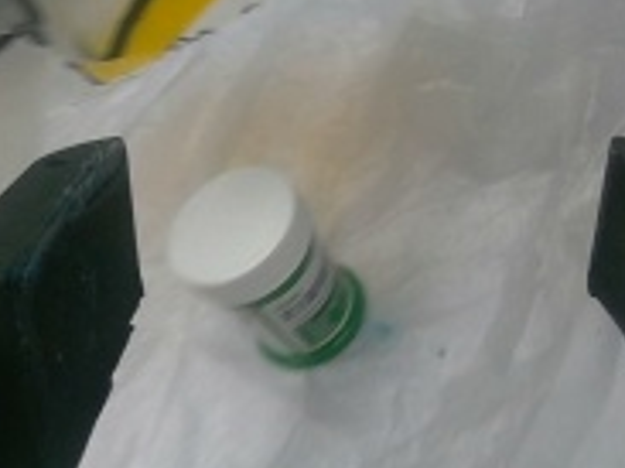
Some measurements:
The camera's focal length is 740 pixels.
the spot at pixel column 309, row 387 camera depth (cm): 23.0
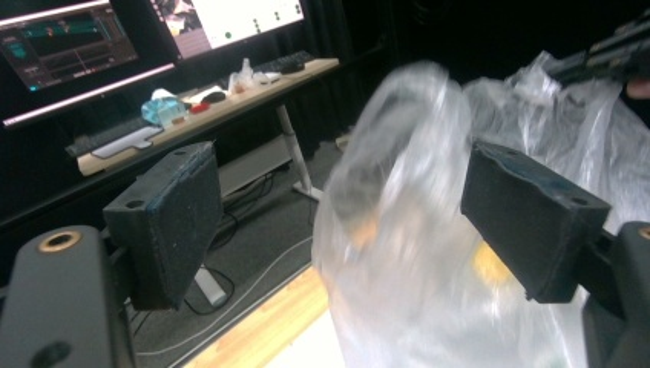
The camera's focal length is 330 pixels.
the spot at pixel column 143, row 46 camera depth (cm): 129.7
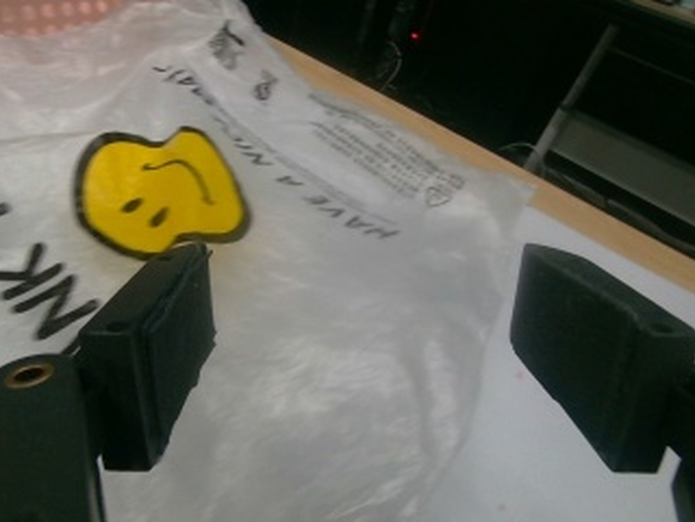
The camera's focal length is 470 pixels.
the spot at pixel column 511, row 59 camera depth (cm): 162.0
